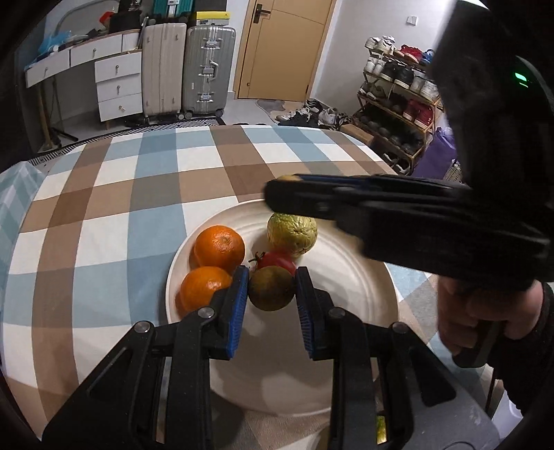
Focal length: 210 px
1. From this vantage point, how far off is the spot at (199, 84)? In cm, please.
The estimated depth of the spot at (199, 84) from the camera is 126cm.
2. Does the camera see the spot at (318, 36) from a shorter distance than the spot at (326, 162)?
no
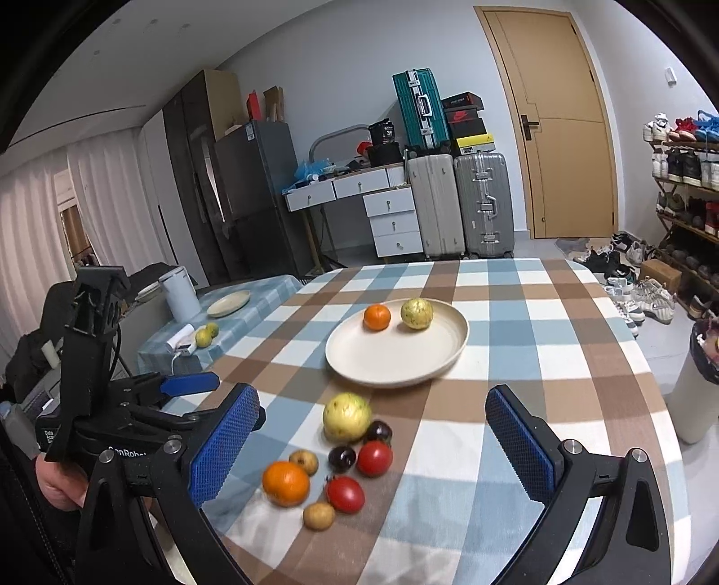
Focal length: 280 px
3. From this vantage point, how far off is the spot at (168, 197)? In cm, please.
The estimated depth of the spot at (168, 197) from the camera is 246cm.
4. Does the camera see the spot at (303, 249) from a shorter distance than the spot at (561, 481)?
no
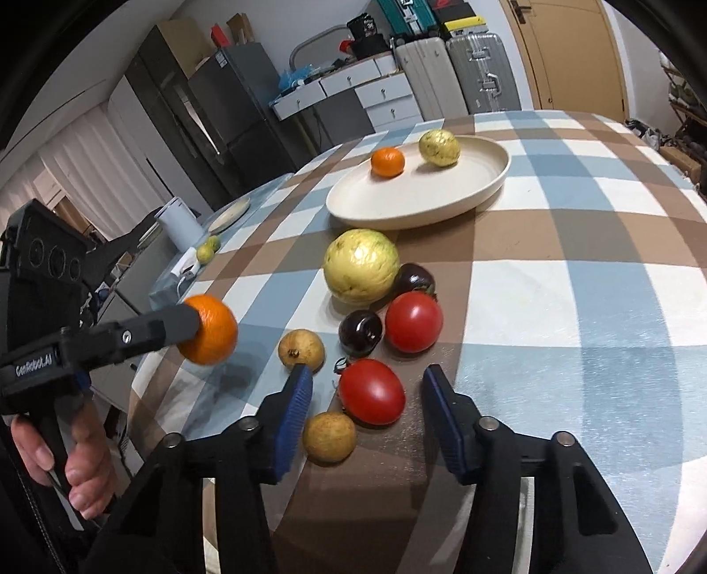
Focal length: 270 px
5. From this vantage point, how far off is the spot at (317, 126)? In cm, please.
The estimated depth of the spot at (317, 126) from the camera is 201cm.
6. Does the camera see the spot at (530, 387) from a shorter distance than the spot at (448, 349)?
yes
